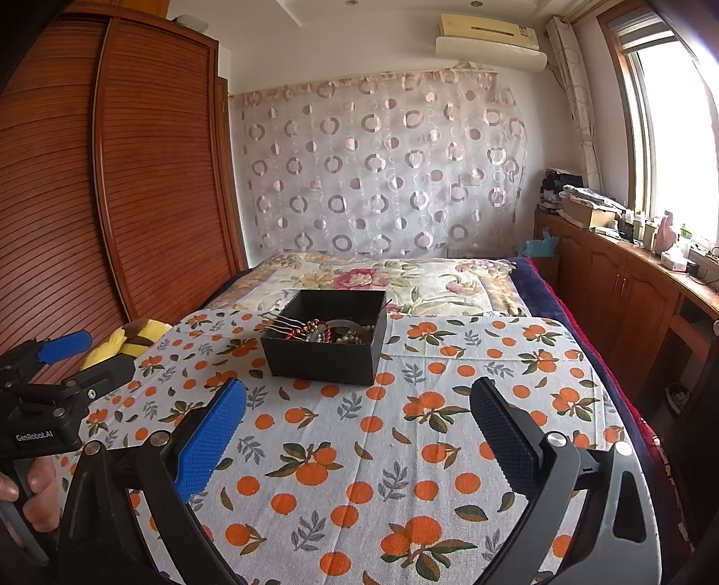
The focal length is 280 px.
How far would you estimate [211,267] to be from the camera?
1.216 meters

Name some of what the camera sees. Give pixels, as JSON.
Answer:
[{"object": "jewelry", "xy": [333, 333]}]

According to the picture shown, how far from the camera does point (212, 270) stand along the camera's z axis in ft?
4.012

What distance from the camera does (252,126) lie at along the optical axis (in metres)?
1.863

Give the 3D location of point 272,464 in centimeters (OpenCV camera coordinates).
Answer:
(-7.6, 14.4, 21.0)

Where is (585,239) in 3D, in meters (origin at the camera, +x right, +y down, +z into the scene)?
(1.338, -0.375, 1.188)

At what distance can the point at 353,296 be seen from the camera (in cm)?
38.6

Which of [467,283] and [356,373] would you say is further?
[467,283]

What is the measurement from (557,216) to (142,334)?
2303 millimetres

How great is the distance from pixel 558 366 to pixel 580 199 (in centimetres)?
156.8

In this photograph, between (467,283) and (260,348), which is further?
(467,283)

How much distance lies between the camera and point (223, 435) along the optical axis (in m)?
0.084

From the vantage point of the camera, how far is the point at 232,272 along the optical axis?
54.77 inches

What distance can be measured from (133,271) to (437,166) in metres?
1.992

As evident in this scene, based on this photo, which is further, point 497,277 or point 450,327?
point 497,277

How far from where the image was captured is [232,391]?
0.097 m

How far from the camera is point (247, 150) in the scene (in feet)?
6.441

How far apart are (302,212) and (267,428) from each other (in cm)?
213.5
